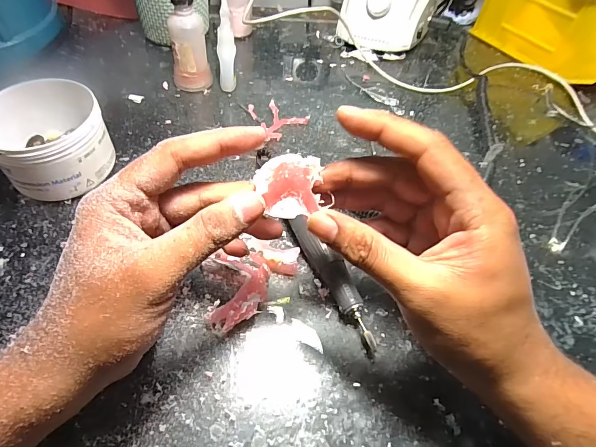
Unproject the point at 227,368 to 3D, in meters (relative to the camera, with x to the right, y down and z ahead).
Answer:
(-0.047, 0.095, 0.237)

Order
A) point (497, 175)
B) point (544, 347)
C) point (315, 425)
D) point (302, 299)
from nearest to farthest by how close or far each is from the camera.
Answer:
1. point (544, 347)
2. point (315, 425)
3. point (302, 299)
4. point (497, 175)

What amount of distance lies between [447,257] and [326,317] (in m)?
0.110

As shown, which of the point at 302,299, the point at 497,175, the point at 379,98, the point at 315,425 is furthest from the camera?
the point at 379,98

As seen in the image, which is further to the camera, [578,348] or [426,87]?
[426,87]

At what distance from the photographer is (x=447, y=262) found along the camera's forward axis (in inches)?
7.21

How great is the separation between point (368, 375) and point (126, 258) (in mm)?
172

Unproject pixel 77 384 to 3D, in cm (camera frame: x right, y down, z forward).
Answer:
(-10.1, 7.4, 15.9)

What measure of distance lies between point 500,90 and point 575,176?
14.0 centimetres

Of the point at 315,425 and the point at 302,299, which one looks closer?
the point at 315,425

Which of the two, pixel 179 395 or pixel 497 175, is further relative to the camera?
pixel 497 175

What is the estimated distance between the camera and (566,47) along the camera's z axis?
1.508 ft

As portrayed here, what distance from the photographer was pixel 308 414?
0.227m

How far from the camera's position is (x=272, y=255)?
278 millimetres

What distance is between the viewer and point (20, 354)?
0.157 m

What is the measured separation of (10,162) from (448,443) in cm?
35.6

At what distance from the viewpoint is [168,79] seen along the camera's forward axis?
1.397 ft

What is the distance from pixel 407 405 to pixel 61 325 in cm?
20.3

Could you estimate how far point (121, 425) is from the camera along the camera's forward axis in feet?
0.685

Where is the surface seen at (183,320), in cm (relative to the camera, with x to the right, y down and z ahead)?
(-8.1, 6.9, 25.3)

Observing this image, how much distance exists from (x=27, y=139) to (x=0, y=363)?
0.769 ft

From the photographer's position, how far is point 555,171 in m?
0.386

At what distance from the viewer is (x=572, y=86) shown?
46.4 cm
